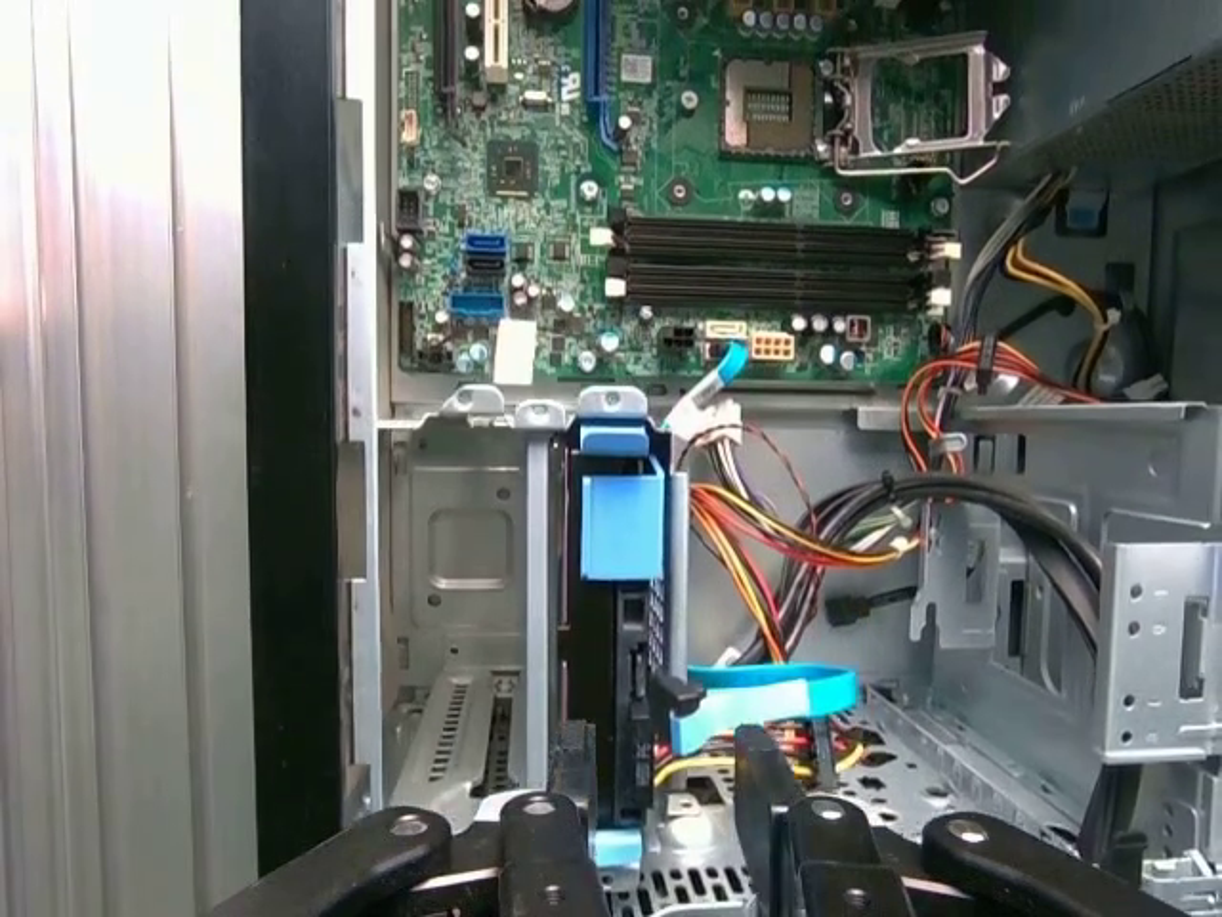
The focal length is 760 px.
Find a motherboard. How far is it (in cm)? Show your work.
Position in the image: (625, 201)
Edge pixels: (396, 192), (949, 192)
Apparent size = 949 - 396 = 553 px
Real size ≈ 24.4 cm
Distance from the camera = focal length * real size / apparent size = 760 * 24.4 / 553 = 33.5 cm
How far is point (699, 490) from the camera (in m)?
0.303
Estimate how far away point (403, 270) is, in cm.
31.6
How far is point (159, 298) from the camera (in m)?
0.327
